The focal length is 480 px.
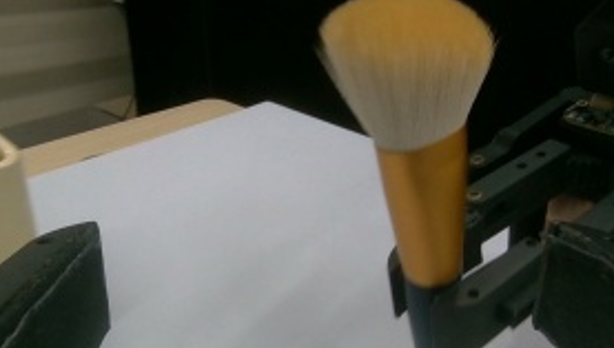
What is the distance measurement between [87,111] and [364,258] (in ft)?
5.30

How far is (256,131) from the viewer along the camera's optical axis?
0.56 metres

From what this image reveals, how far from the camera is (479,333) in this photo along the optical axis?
13.8 centimetres

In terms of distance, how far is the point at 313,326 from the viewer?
0.30 metres

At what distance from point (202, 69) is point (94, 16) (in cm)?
46.3

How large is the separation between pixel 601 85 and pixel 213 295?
236mm

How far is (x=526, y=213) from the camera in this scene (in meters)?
0.19

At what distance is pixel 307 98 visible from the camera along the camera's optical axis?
4.151ft

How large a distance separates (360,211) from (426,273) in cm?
30.0

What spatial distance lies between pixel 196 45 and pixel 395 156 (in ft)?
4.66

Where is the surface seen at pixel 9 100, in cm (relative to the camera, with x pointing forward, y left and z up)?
(145.0, 92.7, 22.9)

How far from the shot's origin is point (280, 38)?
1.26 metres

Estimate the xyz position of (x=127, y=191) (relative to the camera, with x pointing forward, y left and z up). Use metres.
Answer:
(0.409, 0.157, -0.016)

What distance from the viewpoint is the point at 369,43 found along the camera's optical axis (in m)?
0.10

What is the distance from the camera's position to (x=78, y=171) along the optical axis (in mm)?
428

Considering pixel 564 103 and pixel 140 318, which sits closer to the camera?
pixel 564 103

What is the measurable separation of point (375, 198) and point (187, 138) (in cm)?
21.5

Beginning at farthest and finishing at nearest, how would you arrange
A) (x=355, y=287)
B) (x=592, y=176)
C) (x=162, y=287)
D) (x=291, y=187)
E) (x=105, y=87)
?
1. (x=105, y=87)
2. (x=291, y=187)
3. (x=355, y=287)
4. (x=162, y=287)
5. (x=592, y=176)

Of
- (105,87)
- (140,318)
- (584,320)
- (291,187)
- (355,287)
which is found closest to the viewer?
(584,320)

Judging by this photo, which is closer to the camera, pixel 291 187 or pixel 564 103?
pixel 564 103

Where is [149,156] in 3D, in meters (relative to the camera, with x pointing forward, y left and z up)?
(0.475, 0.158, 0.018)

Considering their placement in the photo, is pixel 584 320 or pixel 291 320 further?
pixel 291 320

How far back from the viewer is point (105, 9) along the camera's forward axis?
1623mm
